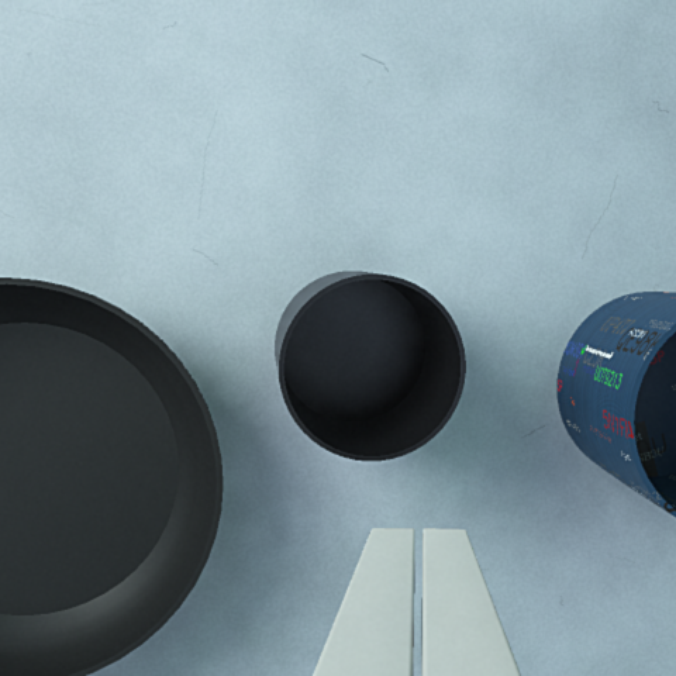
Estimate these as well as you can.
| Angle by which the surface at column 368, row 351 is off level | 0 deg |
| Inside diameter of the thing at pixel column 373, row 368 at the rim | 3.7 cm |
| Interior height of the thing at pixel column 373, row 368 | 4.2 cm |
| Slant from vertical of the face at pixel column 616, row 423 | 0 deg |
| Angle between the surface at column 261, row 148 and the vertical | 90 deg |
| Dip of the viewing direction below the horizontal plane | 83 deg |
